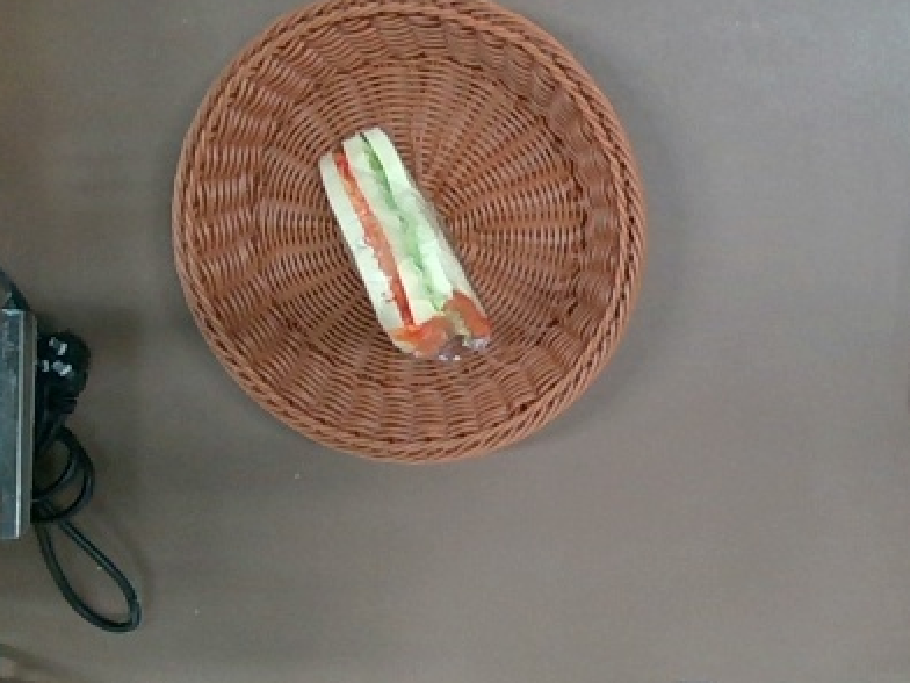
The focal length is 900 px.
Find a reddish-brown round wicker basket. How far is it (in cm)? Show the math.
Location: (560, 340)
Opposite edges: (172, 224), (644, 224)
Size in pixels = 644 - 172 = 472 px
Physical size ≈ 29.0 cm
Distance from the camera = focal length * physical size / size in pixels = 900 * 29.0 / 472 = 55.3 cm
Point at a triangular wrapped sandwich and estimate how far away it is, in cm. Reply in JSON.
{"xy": [402, 240], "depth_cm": 51.1}
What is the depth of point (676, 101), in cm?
58.7
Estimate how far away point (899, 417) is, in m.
0.633
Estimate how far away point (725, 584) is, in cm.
66.5
